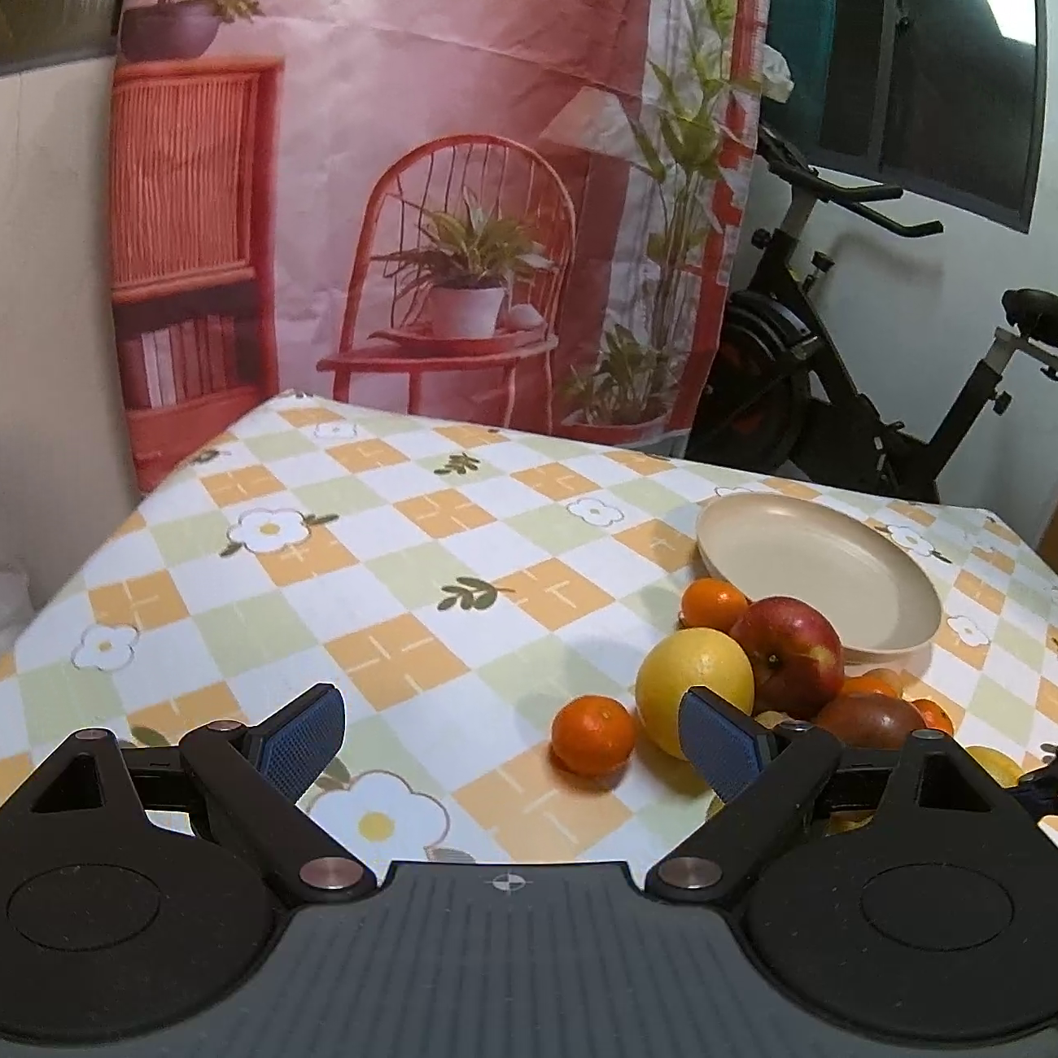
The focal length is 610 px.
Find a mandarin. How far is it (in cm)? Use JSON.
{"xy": [592, 732], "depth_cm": 24.9}
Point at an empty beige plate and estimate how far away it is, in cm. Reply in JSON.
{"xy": [815, 561], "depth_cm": 43.2}
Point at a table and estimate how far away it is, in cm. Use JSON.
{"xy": [377, 570], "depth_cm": 36.8}
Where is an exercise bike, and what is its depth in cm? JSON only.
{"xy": [837, 373], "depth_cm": 122.4}
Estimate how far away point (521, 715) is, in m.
0.285
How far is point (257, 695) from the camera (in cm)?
27.1
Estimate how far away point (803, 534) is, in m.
0.461
